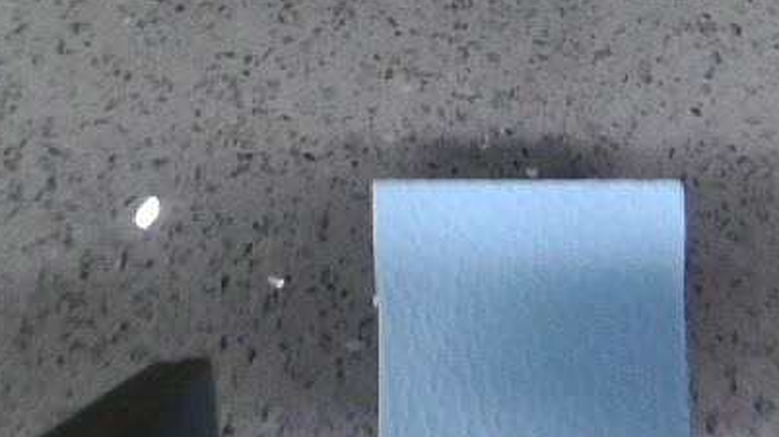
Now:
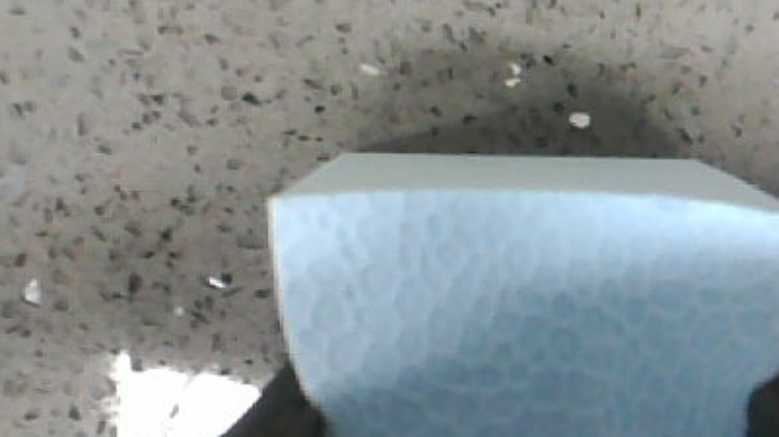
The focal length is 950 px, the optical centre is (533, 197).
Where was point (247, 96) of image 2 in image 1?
[307, 154]
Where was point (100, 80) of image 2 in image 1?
[211, 144]
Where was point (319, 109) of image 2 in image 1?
[354, 163]
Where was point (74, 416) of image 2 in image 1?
hidden
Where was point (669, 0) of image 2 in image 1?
[590, 94]
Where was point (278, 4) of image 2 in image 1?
[330, 95]
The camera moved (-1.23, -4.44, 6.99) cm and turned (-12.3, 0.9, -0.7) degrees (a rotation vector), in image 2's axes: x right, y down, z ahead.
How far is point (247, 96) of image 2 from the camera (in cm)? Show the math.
Same point in image 1: (307, 154)
Lens distortion: small
Corrected for the turn = (307, 154) rotated by (12.3, -0.9, 0.7) degrees = (285, -59)
Parallax in y = -59 - 96 = -155 px
Pixels from centre = -59 - 197 = -256 px
Depth = (focal length * move down - pixels from centre * move ahead) / parallax = (950 * (-4.44) - (-256) * 6.99) / (-155) = (-4218 - (-1789.44)) / (-155) = -2428.56 / (-155) = 15.7 cm
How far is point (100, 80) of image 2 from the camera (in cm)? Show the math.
Same point in image 1: (211, 144)
Lens distortion: small
Corrected for the turn = (211, 144) rotated by (12.3, -0.9, 0.7) degrees = (184, -72)
Parallax in y = -72 - 80 = -152 px
Pixels from centre = -72 - 197 = -269 px
Depth = (focal length * move down - pixels from centre * move ahead) / parallax = (950 * (-4.44) - (-269) * 6.99) / (-152) = (-4218 - (-1880.31)) / (-152) = -2337.69 / (-152) = 15.4 cm
